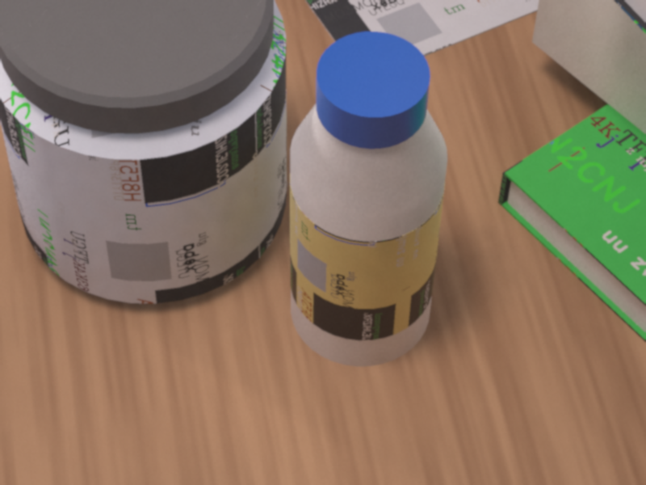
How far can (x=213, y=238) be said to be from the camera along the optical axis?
52.0cm

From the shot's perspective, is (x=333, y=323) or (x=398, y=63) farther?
(x=333, y=323)

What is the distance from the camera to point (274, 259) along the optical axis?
1.822ft

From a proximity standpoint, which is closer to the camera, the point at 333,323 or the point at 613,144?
the point at 333,323

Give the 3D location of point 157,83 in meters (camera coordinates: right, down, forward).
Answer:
(-0.045, -0.043, 0.469)

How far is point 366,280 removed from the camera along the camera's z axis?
0.49m

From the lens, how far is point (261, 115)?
1.624ft

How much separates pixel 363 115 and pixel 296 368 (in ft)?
0.37

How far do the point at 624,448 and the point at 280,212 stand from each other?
0.13 metres

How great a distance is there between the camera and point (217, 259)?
0.53m

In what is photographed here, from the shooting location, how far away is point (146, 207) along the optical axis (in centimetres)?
49.7

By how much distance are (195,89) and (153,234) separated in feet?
0.19

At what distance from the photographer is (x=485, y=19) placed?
0.62 m

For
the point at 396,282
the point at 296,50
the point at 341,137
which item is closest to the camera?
the point at 341,137

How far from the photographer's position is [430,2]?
0.62 metres

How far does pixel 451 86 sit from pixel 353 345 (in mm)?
120

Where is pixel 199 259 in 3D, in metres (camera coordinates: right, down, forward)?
(-0.038, 0.005, 0.524)
